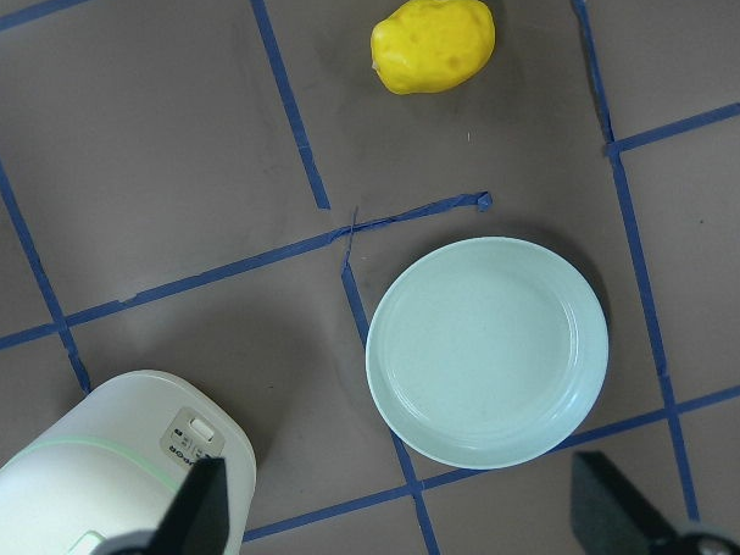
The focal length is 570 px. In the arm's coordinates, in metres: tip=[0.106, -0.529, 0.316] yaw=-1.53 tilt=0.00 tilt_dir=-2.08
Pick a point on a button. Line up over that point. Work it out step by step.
Button: at (202, 429)
Spot straight below the gripper: (368, 290)
Gap right in the image ~ -0.123 m
Gap up in the image ~ -0.087 m
Image right, in the arm's axes = (cos(yaw), sin(yaw)) = (cos(-1.53), sin(-1.53)) = (0.041, -0.999)
Image up, in the arm's axes = (-sin(yaw), cos(yaw)) = (0.999, 0.041)
Move = gap right * image right + gap up * image up = -0.123 * (0.041, -0.999) + (-0.087) * (0.999, 0.041) = (-0.092, 0.119) m
Target = tip + move = (0.106, -0.529) + (-0.092, 0.119) = (0.014, -0.410) m
Distance to move = sqrt((-0.092)**2 + 0.119**2) = 0.150 m
Lined up before the move (within 0.02 m)? 0.150 >= 0.02, so no
